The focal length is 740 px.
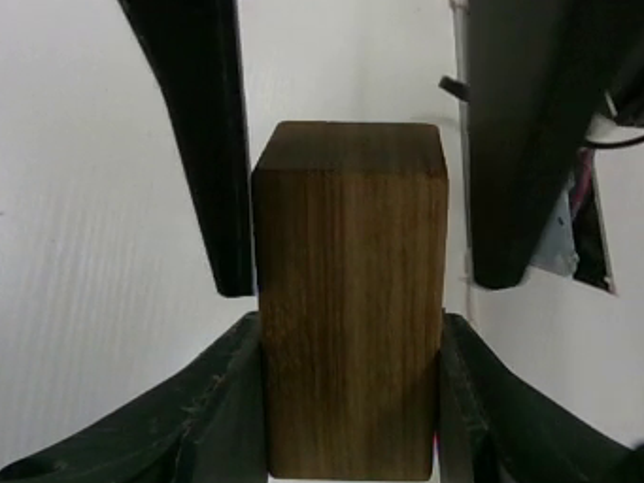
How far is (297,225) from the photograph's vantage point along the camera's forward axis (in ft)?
0.379

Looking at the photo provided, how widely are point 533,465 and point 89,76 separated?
334 mm

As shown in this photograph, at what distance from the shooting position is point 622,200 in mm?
552

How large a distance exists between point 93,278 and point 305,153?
0.226m

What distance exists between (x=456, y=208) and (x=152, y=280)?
20.3 centimetres

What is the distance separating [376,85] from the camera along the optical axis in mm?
464

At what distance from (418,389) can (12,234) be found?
0.237 meters

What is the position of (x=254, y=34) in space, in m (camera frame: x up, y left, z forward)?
(0.118, 0.038, 0.427)

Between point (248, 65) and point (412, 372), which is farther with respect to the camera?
point (248, 65)

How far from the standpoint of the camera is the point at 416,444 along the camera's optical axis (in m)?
0.131

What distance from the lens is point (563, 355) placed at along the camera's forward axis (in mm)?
448

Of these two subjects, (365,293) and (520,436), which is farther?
(365,293)

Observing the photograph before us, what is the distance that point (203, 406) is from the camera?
9.7cm

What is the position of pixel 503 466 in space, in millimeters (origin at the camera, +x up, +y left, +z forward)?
(-22, -18, 71)

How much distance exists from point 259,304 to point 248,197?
0.86 inches

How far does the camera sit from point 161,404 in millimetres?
99

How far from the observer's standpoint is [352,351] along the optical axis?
124mm

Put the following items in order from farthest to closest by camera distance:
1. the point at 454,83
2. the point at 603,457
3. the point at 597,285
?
the point at 597,285
the point at 454,83
the point at 603,457

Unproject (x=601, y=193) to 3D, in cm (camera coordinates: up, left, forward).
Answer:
(3.6, -21.1, 54.1)

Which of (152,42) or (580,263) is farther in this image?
(580,263)

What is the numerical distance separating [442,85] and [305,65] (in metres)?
0.089

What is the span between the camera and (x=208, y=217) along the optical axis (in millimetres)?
106

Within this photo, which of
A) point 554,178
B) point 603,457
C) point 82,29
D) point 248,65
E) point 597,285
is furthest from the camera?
point 597,285
